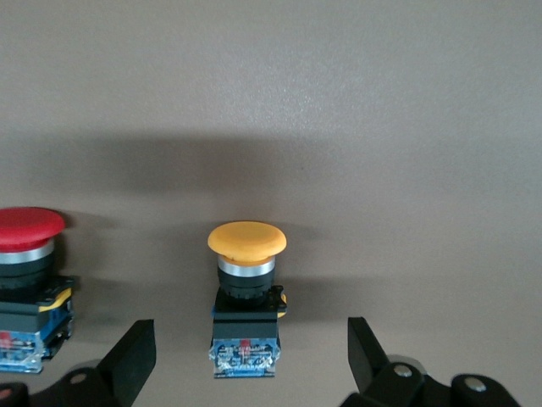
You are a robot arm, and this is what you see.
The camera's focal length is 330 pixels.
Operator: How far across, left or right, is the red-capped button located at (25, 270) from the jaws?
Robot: 10.9 centimeters to the left or so.
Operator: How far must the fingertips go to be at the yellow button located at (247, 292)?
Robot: My estimate: 1.5 centimeters.
